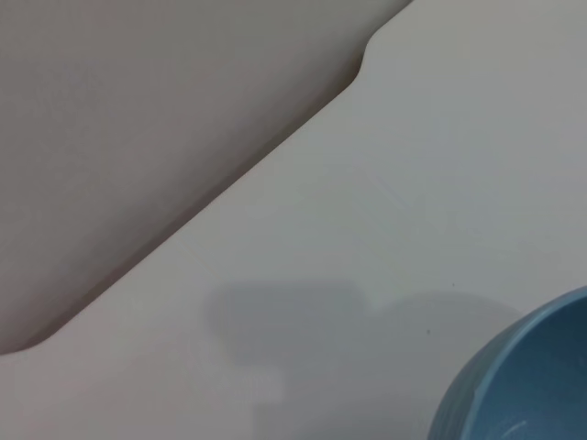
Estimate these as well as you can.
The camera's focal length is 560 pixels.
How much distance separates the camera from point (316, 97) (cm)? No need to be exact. 50 cm
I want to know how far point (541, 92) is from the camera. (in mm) 433 mm
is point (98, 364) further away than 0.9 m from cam no
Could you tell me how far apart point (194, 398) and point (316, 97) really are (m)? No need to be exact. 0.28 m
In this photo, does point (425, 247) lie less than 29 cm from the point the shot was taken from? no
